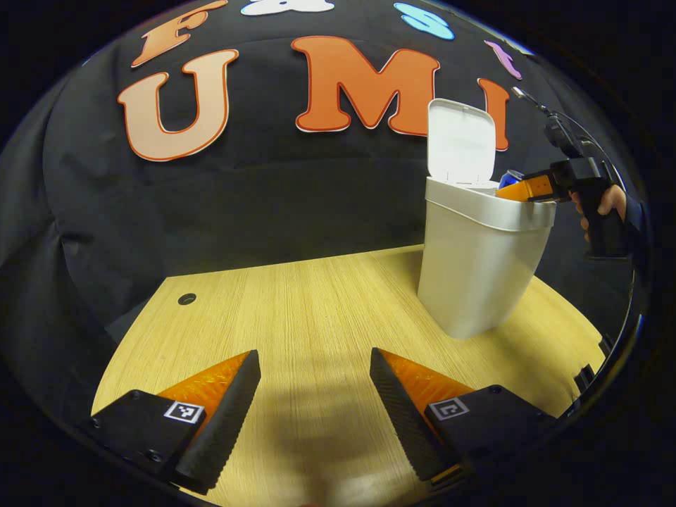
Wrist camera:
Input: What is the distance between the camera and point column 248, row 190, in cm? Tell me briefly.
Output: The z-distance from the camera to point column 248, row 190 is 47.0 cm.
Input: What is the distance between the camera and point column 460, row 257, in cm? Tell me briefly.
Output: The z-distance from the camera to point column 460, row 257 is 32.5 cm.
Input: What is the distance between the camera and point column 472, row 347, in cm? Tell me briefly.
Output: The z-distance from the camera to point column 472, row 347 is 34.0 cm.
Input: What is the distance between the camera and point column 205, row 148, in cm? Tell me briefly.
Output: The z-distance from the camera to point column 205, row 148 is 38.0 cm.
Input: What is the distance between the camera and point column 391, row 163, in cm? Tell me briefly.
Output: The z-distance from the camera to point column 391, row 163 is 51.0 cm.
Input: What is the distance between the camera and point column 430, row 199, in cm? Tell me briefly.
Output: The z-distance from the camera to point column 430, row 199 is 37.6 cm.
